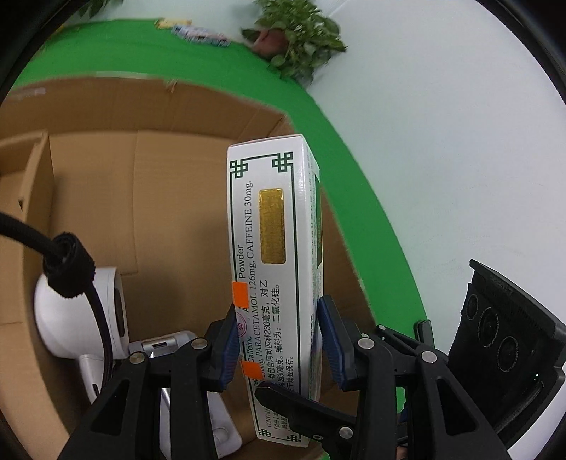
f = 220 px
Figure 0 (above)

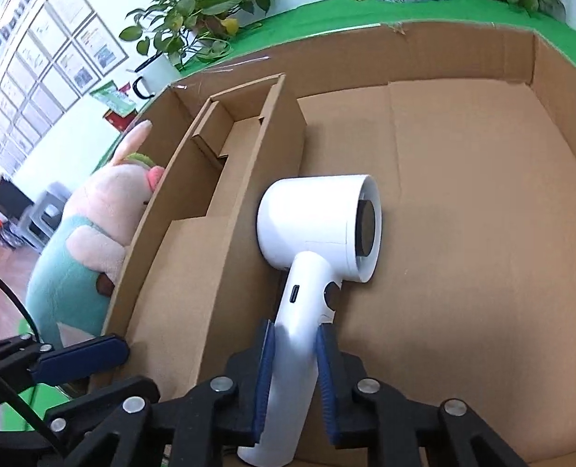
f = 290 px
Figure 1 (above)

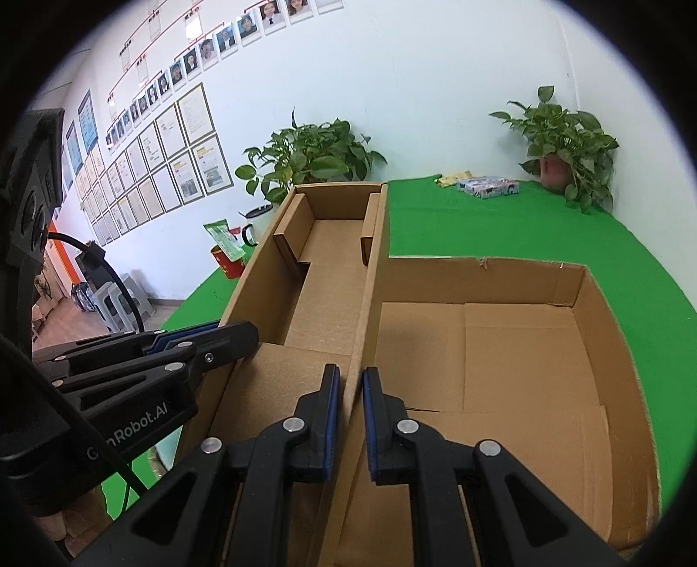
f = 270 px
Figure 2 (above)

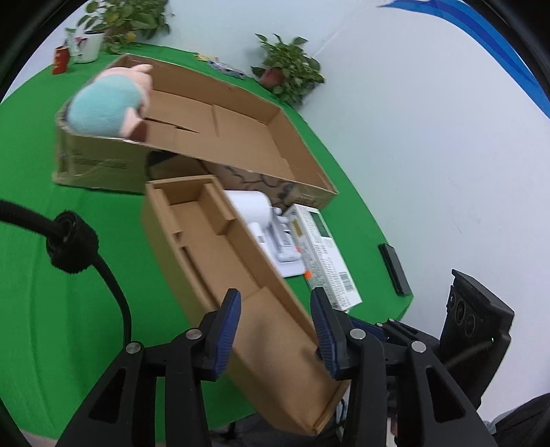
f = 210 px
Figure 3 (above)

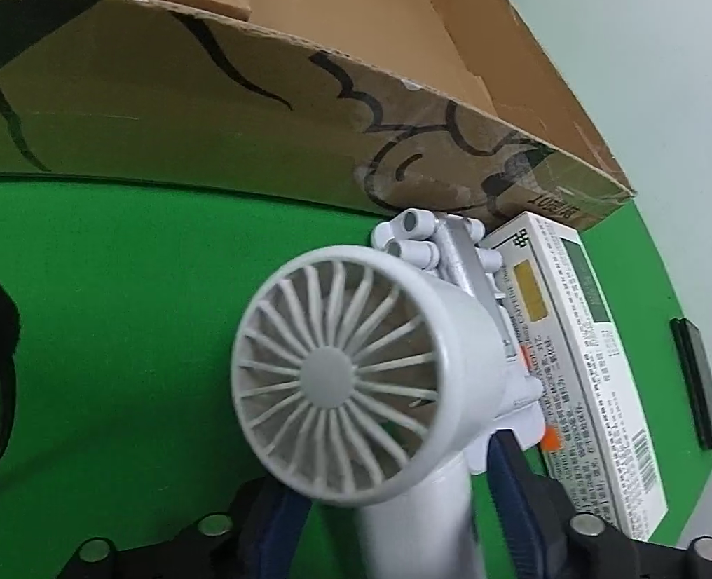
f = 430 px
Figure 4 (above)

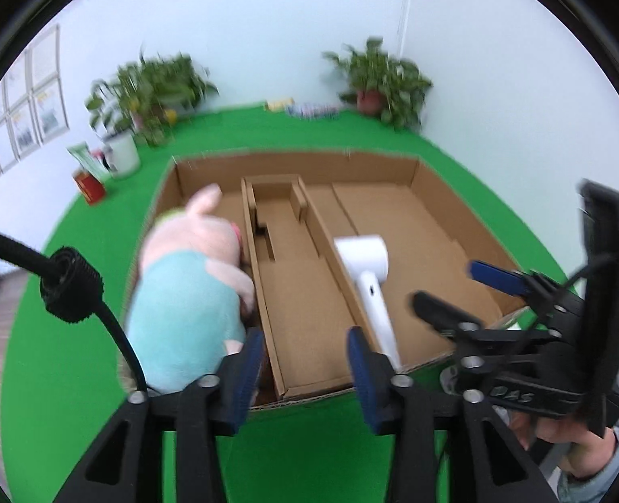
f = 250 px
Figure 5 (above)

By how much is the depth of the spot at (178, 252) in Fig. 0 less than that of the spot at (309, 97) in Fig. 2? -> 27.5 inches
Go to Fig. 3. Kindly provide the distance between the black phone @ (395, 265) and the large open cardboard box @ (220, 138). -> 21.8 inches
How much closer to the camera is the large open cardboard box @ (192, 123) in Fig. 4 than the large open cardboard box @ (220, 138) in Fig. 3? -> 10.4 inches
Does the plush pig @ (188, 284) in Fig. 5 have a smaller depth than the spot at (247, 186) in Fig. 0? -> nope
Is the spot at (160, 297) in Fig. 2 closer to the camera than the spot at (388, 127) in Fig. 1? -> nope
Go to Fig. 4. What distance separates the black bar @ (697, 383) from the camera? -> 14.5 inches
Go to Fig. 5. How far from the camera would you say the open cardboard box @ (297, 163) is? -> 15.7 inches
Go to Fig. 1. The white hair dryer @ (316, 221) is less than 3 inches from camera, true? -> nope
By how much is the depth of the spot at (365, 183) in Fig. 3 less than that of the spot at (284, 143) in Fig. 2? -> 4.8 inches
